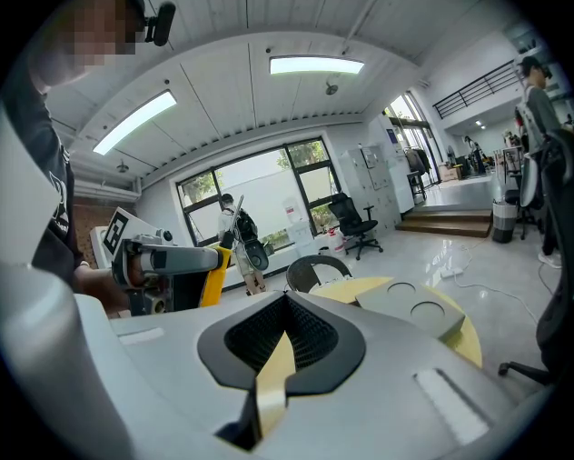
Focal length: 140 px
How far would I have to move to get from the surface at (200, 161) to the surface at (246, 163) in a straight line? Report lengths in m.
0.97 meters.

is the camera less than 4 meters away from the surface at (200, 161)
Reply YES or NO.
YES.

camera to the surface at (284, 238) distance pls
Report lengths in m.
2.94 meters.

How far is the surface at (246, 163) from where the picture was taken? Report lengths in m.
2.73 meters.

